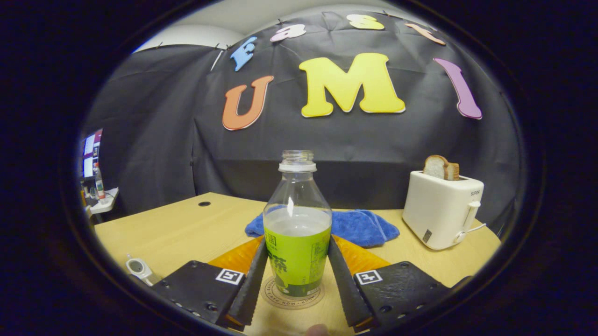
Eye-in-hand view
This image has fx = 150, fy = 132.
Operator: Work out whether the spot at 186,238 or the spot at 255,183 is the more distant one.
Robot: I think the spot at 255,183.
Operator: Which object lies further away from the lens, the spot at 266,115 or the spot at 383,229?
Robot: I think the spot at 266,115.
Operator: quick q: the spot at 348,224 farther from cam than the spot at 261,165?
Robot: No.
